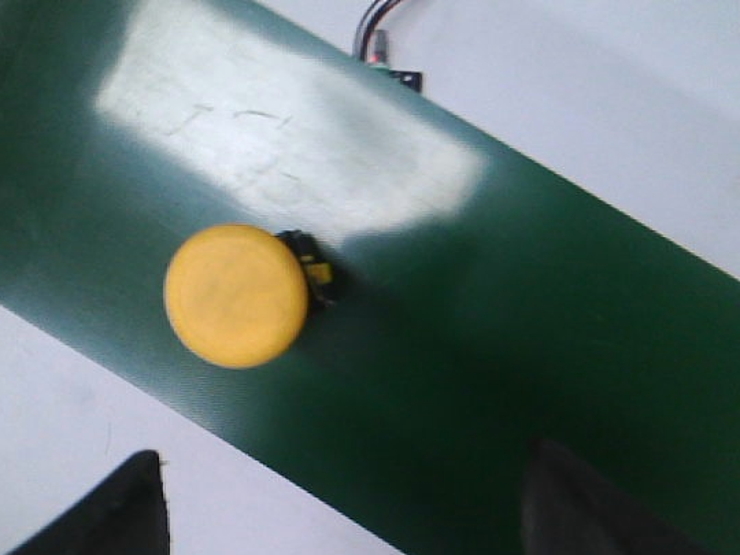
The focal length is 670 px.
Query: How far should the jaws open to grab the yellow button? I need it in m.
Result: 0.038 meters.
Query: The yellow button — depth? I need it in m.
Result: 0.175 meters.
